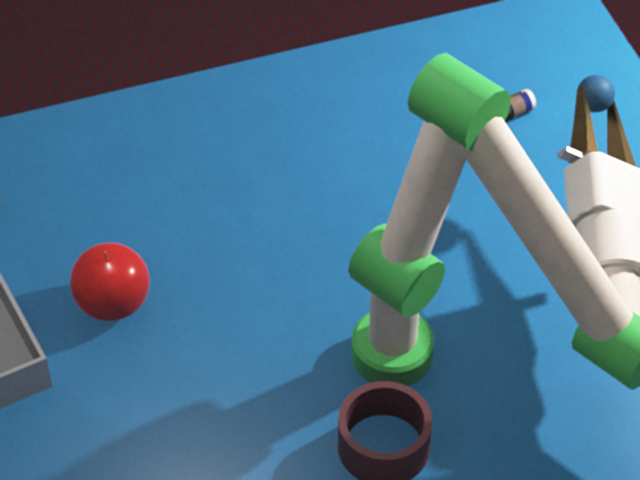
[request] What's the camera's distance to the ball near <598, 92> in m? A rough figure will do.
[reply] 1.7 m
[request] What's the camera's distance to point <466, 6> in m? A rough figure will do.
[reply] 3.0 m
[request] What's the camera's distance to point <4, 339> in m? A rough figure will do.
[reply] 1.7 m
